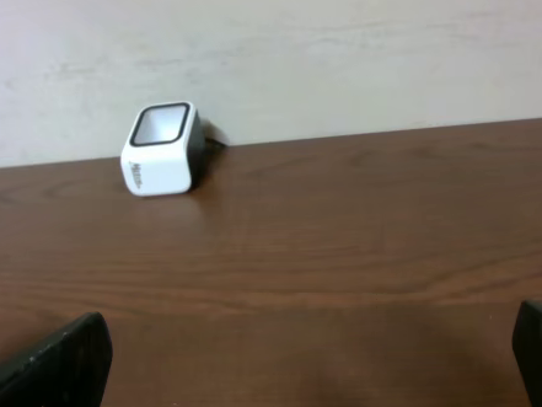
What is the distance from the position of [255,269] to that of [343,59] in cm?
31.3

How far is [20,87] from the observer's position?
0.62m

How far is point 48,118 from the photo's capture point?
64.4cm

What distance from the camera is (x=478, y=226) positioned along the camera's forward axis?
0.36 m

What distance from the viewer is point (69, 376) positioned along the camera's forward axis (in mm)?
83

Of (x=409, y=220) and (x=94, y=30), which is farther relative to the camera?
(x=94, y=30)

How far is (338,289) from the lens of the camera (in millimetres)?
331

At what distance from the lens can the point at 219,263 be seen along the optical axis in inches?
15.30

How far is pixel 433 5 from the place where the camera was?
468 mm

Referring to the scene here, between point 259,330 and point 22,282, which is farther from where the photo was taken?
point 22,282

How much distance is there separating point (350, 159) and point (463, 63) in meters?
0.19

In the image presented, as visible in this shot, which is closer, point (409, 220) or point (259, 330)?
point (259, 330)

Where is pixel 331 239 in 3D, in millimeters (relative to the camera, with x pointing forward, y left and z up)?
(387, -60, -35)

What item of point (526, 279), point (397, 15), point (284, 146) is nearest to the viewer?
point (526, 279)

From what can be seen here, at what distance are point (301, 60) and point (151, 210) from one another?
27.5 cm

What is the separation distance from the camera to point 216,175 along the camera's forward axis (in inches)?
21.46

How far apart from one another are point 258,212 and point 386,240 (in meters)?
0.15

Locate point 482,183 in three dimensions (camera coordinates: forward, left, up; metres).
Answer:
(0.415, -0.231, 0.021)

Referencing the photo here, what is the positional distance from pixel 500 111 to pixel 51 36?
0.63 meters

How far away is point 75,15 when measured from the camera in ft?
1.81

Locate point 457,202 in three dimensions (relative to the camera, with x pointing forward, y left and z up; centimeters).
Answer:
(39.6, -19.3, 0.1)

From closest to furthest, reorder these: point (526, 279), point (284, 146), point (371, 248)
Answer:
point (526, 279)
point (371, 248)
point (284, 146)

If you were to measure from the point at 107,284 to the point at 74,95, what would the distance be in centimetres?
35.2
